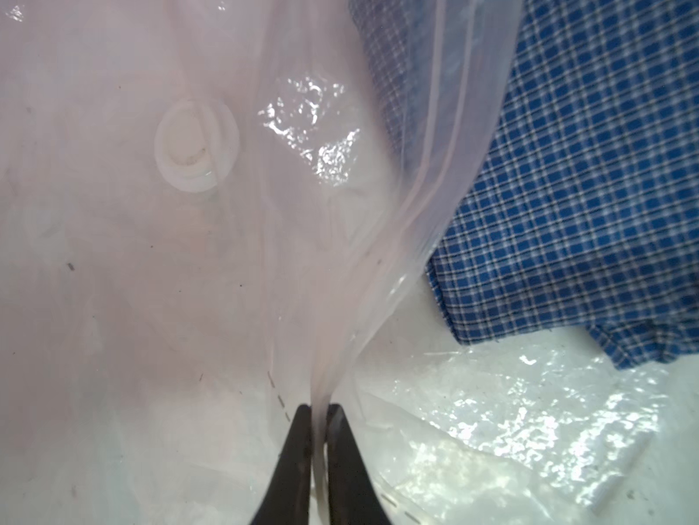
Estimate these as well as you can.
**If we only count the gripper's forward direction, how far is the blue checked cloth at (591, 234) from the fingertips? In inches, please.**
1.4 inches.

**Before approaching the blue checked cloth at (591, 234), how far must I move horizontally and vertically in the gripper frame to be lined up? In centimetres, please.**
Right: 9.9 centimetres; up: 4.8 centimetres.

